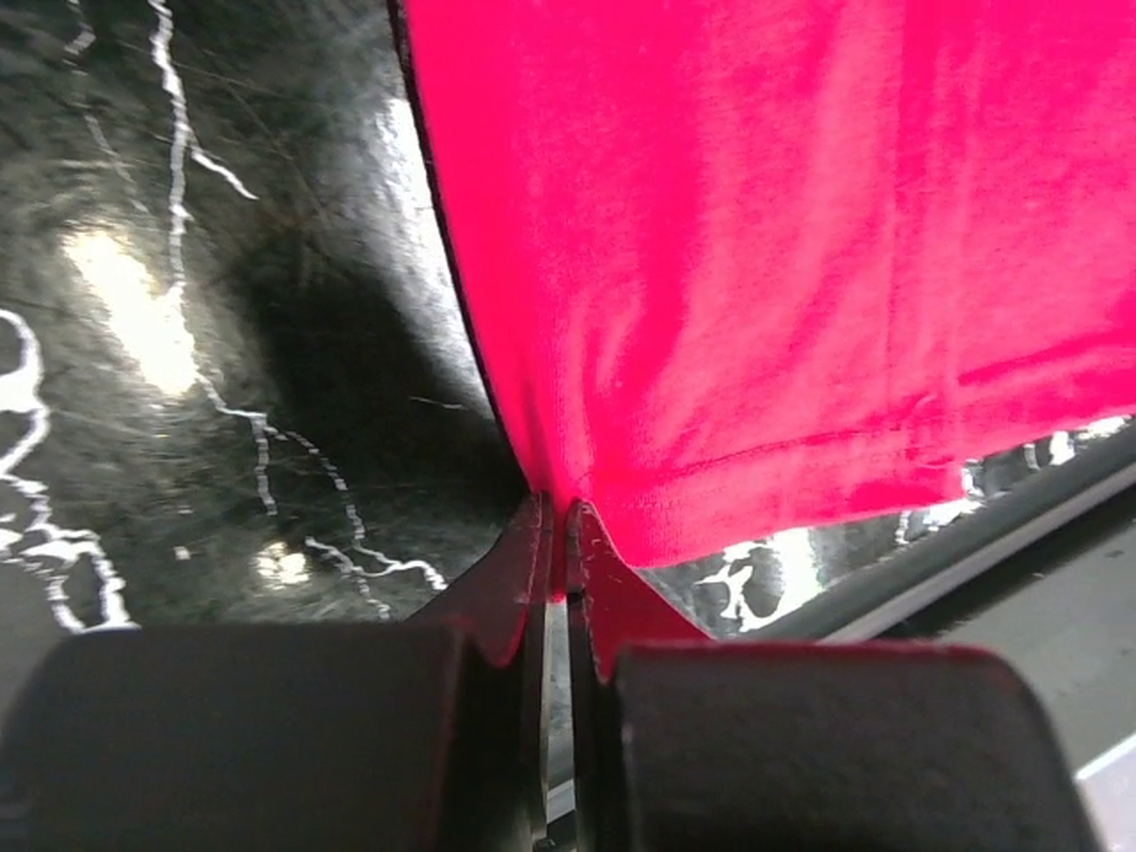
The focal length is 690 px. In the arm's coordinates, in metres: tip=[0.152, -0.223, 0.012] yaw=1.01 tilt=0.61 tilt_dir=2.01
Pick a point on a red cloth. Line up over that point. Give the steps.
Red cloth: at (794, 252)
Where the gripper would land: (561, 522)
Offset right in the image ≈ 0.052 m
Offset up in the image ≈ 0.055 m
Image right, in the arm's axes = (cos(yaw), sin(yaw)) = (cos(1.01), sin(1.01)) = (0.532, 0.847)
Image up, in the arm's axes = (-sin(yaw), cos(yaw)) = (-0.847, 0.532)
Move = offset right × image right + offset up × image up = 0.052 × (0.532, 0.847) + 0.055 × (-0.847, 0.532) = (-0.019, 0.073) m
New position = tip + move = (0.152, -0.223) + (-0.019, 0.073) = (0.133, -0.150) m
Length of the move = √((-0.019)² + 0.073²) = 0.075 m
Already lined up (within 0.02 m)? 0.075 ≥ 0.02, so no
